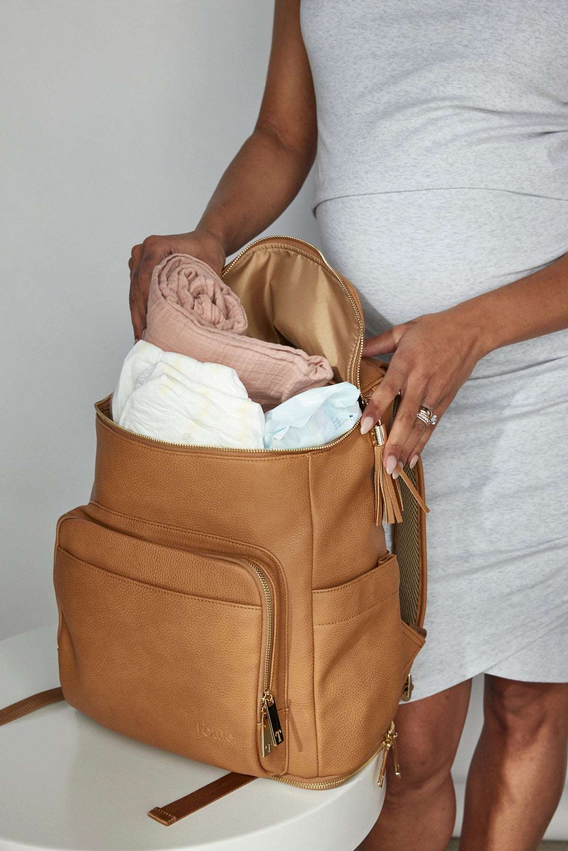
- dist the blue plastic diaper packaging near <312, 417> to the pink muslin swaddle blanket near <222, 332>: 0.12 m.
- the pink muslin swaddle blanket near <222, 332> camera depth: 1.22 m.
